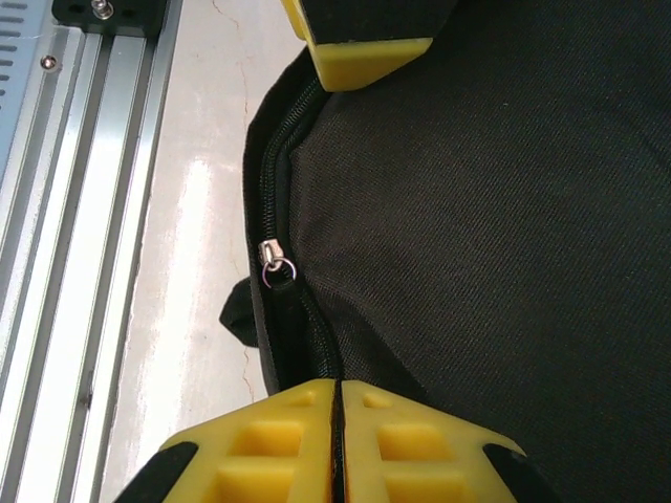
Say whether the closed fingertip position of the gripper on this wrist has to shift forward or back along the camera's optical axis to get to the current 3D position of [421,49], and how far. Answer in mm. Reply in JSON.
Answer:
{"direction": "forward", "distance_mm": 28}

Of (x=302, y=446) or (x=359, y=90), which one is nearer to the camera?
(x=302, y=446)

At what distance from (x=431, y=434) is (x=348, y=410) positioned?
0.050 ft

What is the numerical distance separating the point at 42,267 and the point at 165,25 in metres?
0.180

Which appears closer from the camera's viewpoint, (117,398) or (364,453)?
(364,453)

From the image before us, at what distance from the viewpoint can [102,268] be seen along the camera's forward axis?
0.804 feet

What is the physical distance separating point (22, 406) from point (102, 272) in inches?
3.28

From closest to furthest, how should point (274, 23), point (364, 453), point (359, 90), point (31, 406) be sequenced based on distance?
point (364, 453) → point (359, 90) → point (31, 406) → point (274, 23)

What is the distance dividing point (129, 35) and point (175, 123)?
2.99 inches

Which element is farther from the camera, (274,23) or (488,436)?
(274,23)

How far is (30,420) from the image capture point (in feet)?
0.742

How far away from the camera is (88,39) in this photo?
0.913 feet

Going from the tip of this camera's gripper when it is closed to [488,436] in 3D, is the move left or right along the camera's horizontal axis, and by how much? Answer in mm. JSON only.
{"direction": "right", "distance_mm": 24}

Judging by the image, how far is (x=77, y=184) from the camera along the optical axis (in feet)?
0.840

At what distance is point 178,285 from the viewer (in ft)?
0.802

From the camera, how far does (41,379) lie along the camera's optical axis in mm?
231

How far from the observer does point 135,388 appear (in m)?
0.231

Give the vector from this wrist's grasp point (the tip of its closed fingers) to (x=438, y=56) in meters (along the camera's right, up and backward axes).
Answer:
(0.035, 0.101, -0.048)

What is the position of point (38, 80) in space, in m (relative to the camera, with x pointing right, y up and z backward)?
(-0.195, 0.113, -0.270)

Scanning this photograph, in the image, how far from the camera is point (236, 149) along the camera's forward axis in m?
0.264

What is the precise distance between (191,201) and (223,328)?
8.1 cm

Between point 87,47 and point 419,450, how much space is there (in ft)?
1.063

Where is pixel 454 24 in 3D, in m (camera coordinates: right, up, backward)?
(0.043, 0.079, -0.142)

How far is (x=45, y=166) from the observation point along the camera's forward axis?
0.846ft

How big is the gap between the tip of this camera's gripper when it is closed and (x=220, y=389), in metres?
0.160

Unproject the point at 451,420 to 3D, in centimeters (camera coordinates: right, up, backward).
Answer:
(2.1, -3.0, -7.2)

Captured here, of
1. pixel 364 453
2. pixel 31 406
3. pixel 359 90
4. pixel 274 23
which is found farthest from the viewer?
pixel 274 23
